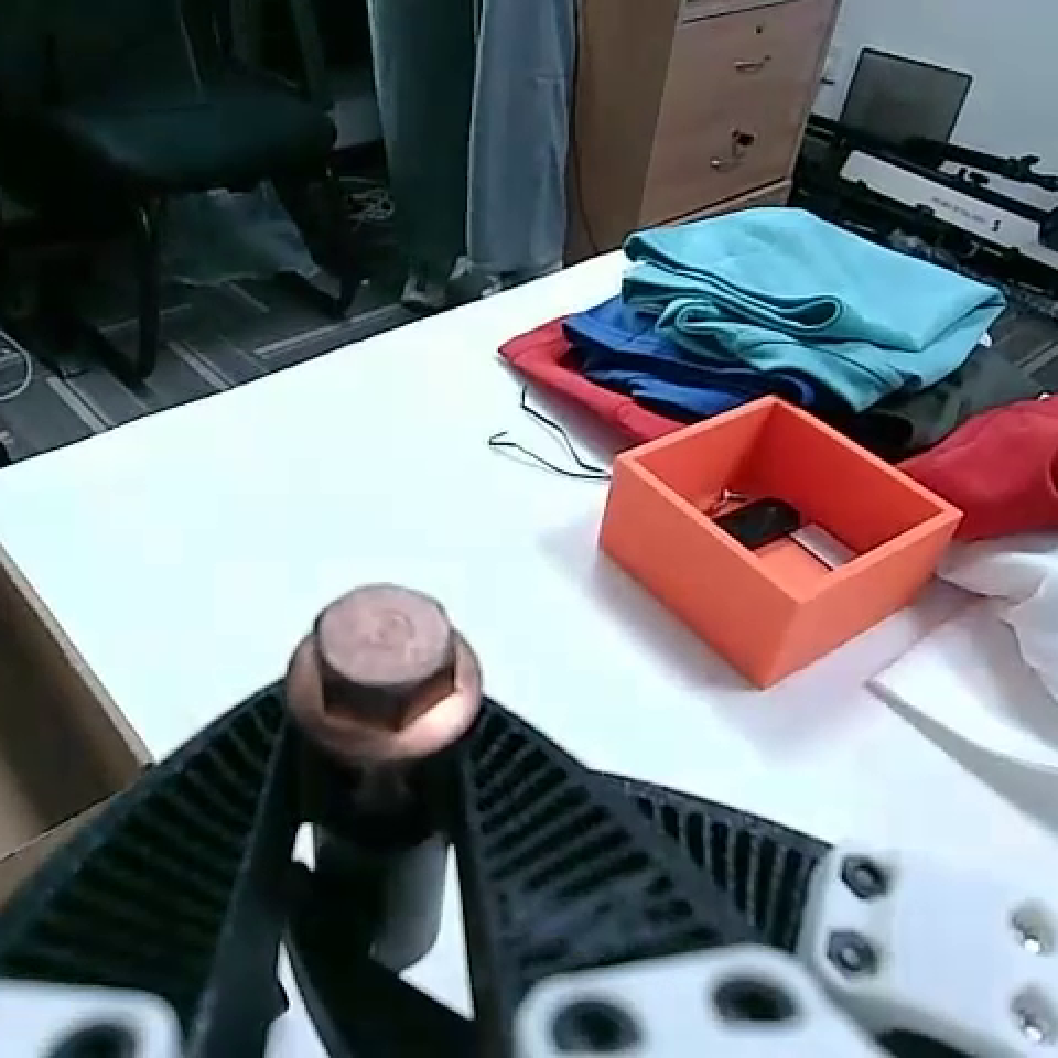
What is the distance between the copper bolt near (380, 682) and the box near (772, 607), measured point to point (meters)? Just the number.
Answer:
0.298
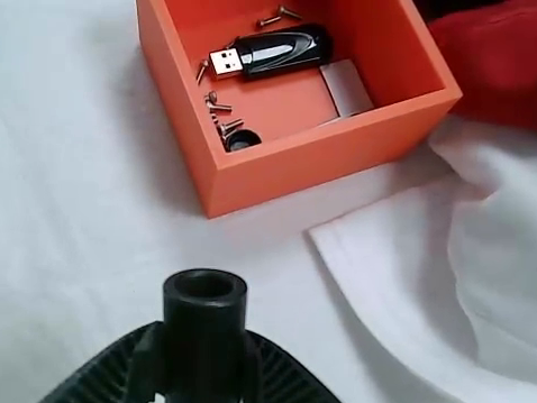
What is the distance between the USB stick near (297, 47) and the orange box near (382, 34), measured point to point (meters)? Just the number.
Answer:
0.039
